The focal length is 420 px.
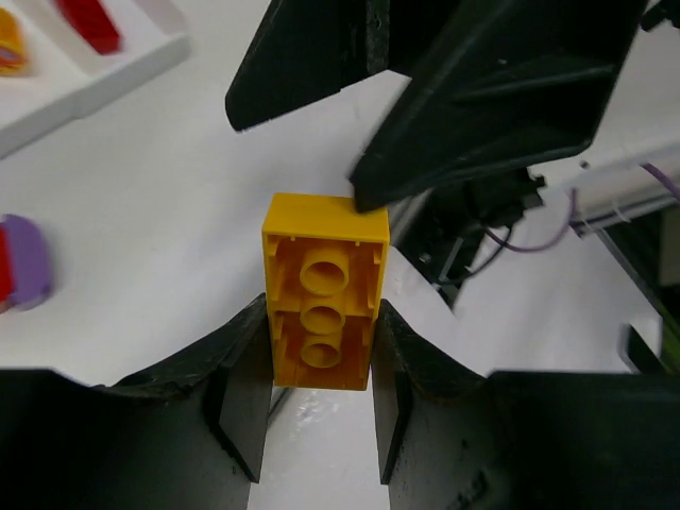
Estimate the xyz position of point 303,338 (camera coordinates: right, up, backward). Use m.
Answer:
(-0.012, -0.026, -0.135)

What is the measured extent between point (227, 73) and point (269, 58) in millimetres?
344

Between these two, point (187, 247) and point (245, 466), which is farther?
point (187, 247)

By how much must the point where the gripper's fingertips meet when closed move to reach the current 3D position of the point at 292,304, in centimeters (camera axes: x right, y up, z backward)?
(-0.8, 0.3, 2.5)

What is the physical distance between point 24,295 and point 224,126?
0.792 feet

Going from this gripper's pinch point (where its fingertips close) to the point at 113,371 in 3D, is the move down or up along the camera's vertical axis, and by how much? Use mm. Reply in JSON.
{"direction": "down", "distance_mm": 69}

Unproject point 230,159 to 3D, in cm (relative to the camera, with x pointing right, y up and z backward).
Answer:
(-11.2, 10.1, -42.4)

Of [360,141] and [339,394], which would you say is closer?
[339,394]

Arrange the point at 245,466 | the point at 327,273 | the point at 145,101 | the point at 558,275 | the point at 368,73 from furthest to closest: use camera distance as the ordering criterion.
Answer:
1. the point at 558,275
2. the point at 145,101
3. the point at 368,73
4. the point at 327,273
5. the point at 245,466

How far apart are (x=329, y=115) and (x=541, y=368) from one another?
46.4 cm

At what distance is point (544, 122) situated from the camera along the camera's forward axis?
4.97 inches

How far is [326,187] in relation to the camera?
19.00 inches

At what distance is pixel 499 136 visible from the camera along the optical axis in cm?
12.3

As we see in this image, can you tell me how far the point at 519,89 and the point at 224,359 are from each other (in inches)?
3.94

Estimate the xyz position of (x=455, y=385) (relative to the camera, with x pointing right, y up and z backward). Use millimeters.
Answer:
(20, -22, -72)

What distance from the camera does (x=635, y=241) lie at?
10.501 feet

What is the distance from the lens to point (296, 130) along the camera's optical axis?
48.2cm

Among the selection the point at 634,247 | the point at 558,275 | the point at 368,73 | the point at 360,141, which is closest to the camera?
the point at 368,73

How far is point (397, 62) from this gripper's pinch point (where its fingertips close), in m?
0.107

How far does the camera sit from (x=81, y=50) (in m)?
0.343

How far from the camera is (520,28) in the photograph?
10.3 centimetres

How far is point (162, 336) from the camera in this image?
34.3cm

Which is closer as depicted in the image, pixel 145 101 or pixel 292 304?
pixel 292 304

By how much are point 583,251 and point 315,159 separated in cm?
56.7

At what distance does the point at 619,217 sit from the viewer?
0.712 meters

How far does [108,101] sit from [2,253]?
6.59 inches

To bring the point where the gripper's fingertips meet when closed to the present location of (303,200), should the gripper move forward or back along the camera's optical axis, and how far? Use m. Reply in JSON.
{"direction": "back", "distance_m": 0.029}
